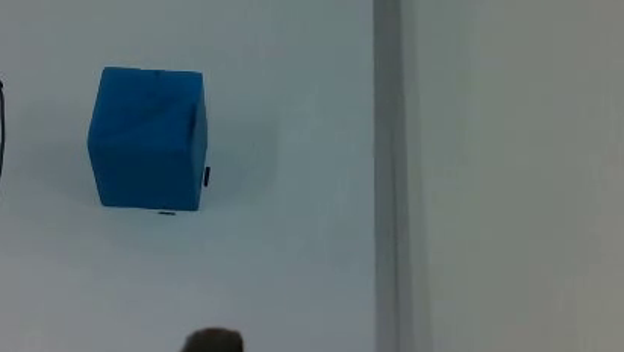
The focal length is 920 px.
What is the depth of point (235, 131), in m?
0.50
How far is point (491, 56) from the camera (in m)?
0.54
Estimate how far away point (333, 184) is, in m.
0.47
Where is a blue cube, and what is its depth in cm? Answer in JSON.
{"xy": [150, 132], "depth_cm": 42.9}
